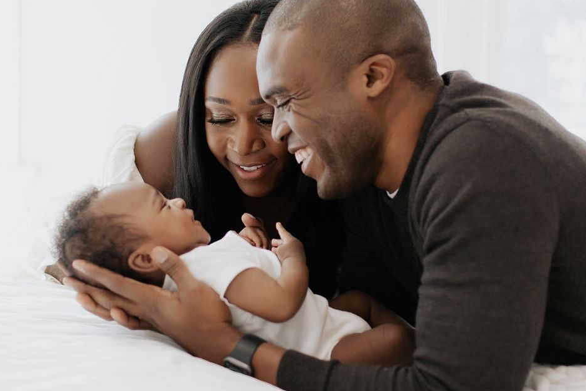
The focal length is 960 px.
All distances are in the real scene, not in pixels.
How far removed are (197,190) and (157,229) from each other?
35 cm

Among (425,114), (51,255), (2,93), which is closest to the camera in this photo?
(425,114)

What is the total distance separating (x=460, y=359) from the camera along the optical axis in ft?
3.80

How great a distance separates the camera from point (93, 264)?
4.84 feet

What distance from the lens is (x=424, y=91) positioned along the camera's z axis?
1.37 m

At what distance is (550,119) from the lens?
4.20 feet

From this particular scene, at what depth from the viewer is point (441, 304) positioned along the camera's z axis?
1172mm

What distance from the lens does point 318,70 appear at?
1.34 m

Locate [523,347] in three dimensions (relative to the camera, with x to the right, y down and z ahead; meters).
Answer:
(0.27, 0.18, 1.15)

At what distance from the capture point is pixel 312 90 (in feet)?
4.42

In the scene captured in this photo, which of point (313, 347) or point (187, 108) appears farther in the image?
point (187, 108)

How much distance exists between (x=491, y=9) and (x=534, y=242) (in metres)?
2.19

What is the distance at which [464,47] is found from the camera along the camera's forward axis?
122 inches

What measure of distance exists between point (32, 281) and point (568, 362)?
912 mm

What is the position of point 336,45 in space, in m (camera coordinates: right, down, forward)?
(0.06, -0.21, 1.33)

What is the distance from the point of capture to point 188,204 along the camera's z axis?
189 cm

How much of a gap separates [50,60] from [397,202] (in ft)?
5.90

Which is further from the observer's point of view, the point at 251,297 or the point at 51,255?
the point at 51,255

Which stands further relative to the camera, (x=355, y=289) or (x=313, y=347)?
(x=355, y=289)

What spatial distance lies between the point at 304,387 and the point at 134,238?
0.40 meters

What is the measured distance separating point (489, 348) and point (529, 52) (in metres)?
2.37

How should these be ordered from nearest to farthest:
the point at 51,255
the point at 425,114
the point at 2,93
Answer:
the point at 425,114
the point at 51,255
the point at 2,93

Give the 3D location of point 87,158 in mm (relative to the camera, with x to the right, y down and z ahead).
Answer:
(-635, -115, 2983)
